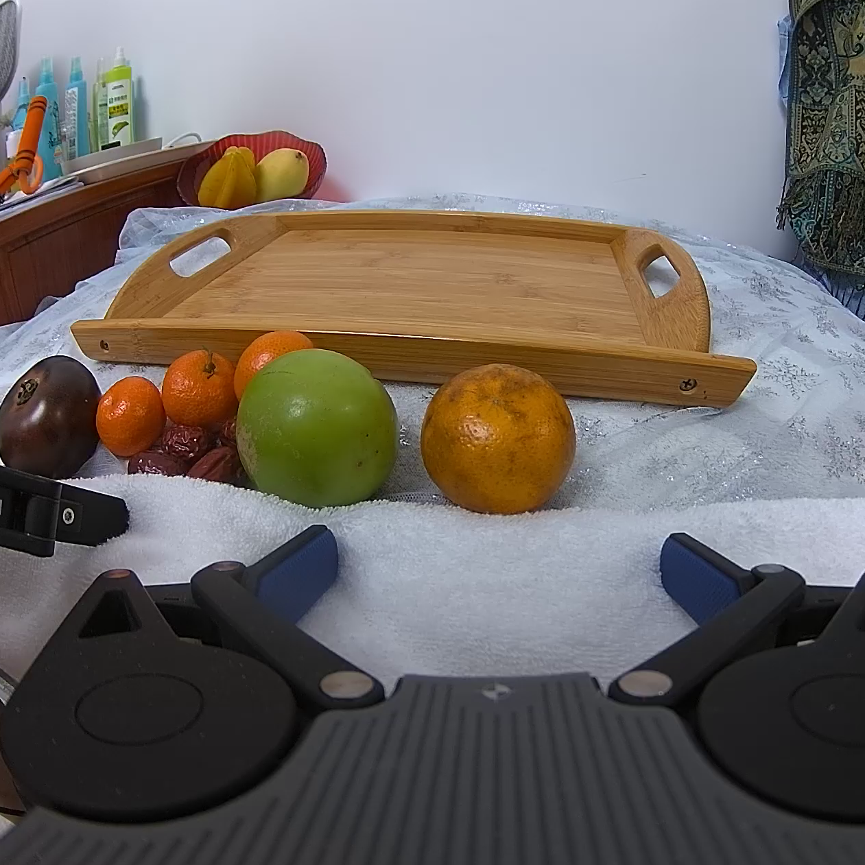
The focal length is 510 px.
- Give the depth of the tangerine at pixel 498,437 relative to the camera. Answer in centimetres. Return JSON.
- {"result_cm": 15.5}
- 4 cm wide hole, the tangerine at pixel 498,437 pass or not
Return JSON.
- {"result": false}
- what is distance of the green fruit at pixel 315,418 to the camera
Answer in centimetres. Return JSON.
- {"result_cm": 15.0}
